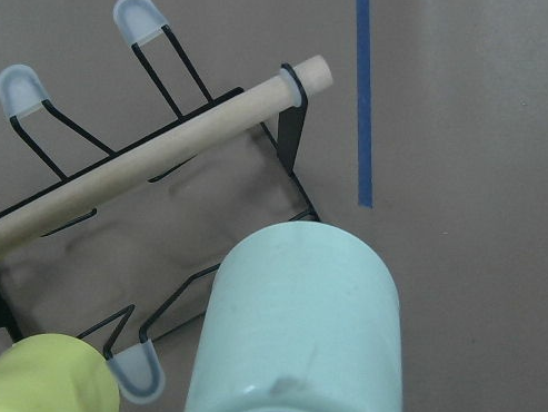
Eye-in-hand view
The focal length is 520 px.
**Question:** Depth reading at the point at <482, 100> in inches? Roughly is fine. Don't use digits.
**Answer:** sixteen inches

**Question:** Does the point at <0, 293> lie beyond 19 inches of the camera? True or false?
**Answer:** false

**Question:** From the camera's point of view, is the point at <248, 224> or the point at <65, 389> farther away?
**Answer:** the point at <248, 224>

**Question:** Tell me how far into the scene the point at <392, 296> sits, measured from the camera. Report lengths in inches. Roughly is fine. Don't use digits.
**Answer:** eight inches

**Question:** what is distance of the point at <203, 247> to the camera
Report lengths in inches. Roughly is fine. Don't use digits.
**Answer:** fifteen inches

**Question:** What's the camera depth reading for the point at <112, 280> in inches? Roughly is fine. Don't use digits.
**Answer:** fifteen inches

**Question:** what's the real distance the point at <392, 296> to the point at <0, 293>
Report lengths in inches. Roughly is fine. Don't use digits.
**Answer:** twelve inches

